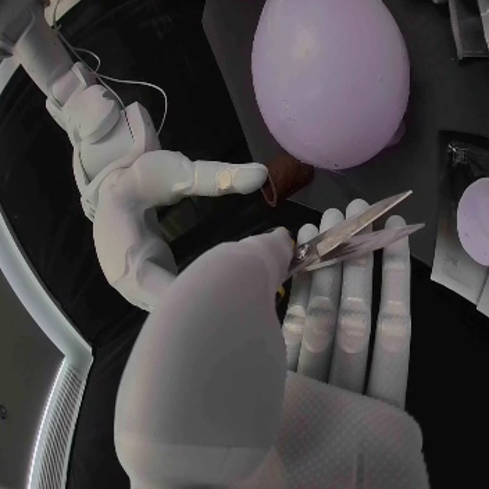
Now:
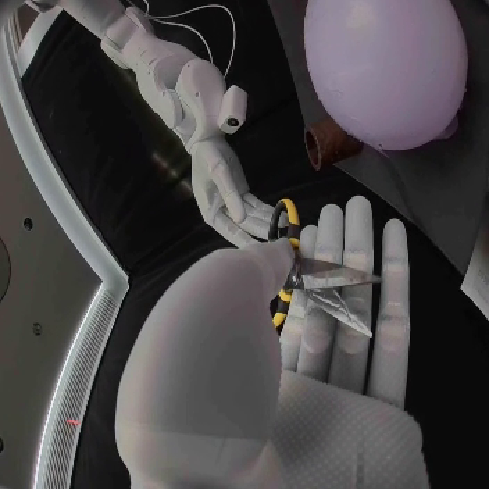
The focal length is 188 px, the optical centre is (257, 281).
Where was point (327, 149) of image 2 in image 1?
[280, 185]
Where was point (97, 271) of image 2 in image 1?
[59, 345]
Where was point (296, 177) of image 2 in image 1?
[251, 220]
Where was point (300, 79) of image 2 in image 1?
[247, 123]
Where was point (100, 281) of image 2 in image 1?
[62, 355]
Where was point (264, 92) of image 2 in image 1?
[213, 142]
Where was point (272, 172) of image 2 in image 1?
[228, 220]
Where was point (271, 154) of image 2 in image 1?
[225, 203]
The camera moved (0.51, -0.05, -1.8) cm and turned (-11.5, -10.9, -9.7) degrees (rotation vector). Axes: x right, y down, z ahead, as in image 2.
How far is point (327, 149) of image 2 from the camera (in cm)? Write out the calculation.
Same point in image 1: (280, 185)
Lens distortion: too large to triangulate
Depth: about 33.7 cm
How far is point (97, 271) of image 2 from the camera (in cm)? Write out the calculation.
Same point in image 1: (59, 345)
Lens distortion: too large to triangulate
Depth: about 123.5 cm
